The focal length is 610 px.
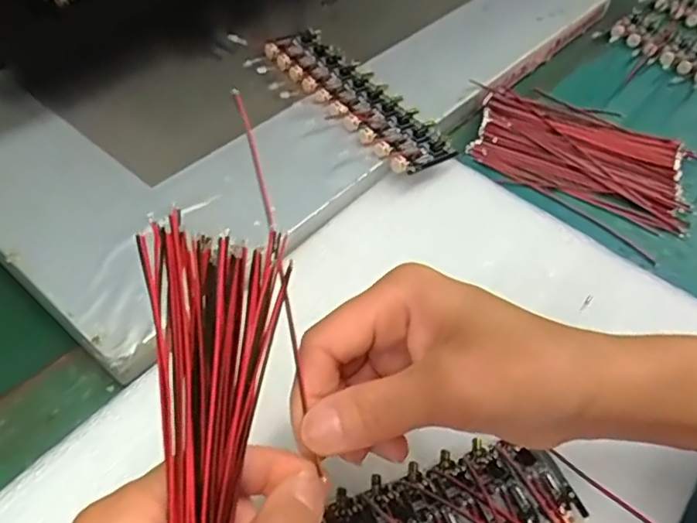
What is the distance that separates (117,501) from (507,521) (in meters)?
0.158

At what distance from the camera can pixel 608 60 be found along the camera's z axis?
49.9 centimetres

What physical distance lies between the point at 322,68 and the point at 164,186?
0.152 metres

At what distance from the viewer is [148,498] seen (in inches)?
6.26

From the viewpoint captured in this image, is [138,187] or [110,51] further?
[110,51]

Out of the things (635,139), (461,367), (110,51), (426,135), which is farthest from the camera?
(110,51)

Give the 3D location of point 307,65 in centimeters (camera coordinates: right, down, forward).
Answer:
(-2.9, -13.8, 42.8)

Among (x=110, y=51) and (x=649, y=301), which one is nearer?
(x=649, y=301)

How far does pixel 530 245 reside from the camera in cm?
35.0

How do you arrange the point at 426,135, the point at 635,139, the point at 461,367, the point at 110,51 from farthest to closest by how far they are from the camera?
the point at 110,51 > the point at 635,139 > the point at 426,135 > the point at 461,367

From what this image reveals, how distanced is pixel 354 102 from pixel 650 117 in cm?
24.6

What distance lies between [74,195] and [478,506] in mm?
259

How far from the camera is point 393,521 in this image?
243 mm

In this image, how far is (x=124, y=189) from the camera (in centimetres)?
34.0

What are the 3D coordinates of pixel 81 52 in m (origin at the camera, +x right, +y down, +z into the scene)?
(-0.201, -0.158, 0.458)

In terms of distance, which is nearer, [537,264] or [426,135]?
[537,264]

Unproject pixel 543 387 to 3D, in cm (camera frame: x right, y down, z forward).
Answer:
(5.6, 3.7, 17.6)

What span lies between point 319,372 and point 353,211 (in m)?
0.172

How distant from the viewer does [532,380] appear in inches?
6.92

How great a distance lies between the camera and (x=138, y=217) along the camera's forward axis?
325mm

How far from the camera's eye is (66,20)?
443 millimetres

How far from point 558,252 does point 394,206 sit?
0.321 feet

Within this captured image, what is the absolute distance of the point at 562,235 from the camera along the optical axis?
359mm
